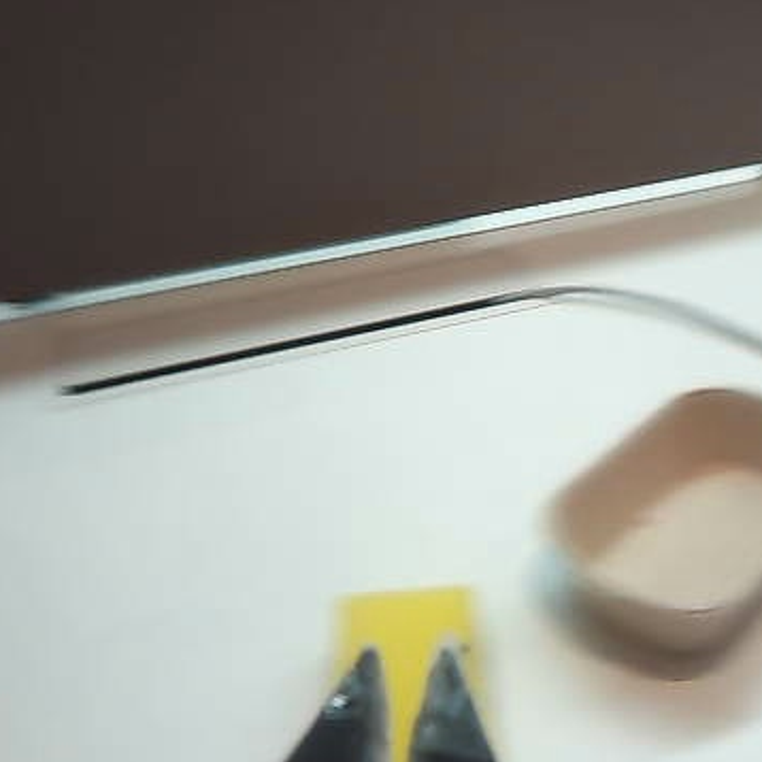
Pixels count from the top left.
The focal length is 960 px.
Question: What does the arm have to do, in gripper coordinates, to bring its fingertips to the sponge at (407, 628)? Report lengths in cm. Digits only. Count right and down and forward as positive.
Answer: -4.0, 27.7, 26.1

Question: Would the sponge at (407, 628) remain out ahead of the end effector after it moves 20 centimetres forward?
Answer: Yes.

